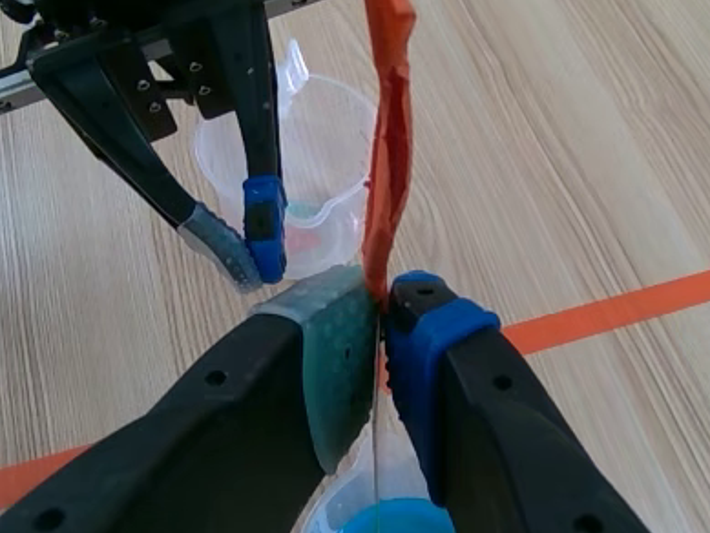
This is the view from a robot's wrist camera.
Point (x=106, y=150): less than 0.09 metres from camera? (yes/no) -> no
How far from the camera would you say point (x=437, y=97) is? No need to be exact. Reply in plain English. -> It's 0.49 metres away.
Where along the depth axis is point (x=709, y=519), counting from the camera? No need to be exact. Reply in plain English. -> Estimated at 0.35 metres.
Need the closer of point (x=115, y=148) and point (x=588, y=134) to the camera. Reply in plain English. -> Point (x=115, y=148) is in front.
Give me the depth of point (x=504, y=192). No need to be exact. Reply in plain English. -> It's 0.45 metres away.
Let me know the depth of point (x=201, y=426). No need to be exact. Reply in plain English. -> Maybe 0.08 metres.
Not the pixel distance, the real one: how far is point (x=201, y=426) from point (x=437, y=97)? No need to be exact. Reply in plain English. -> I get 0.44 metres.
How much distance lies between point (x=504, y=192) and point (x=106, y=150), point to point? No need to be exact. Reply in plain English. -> Best guess: 0.29 metres.
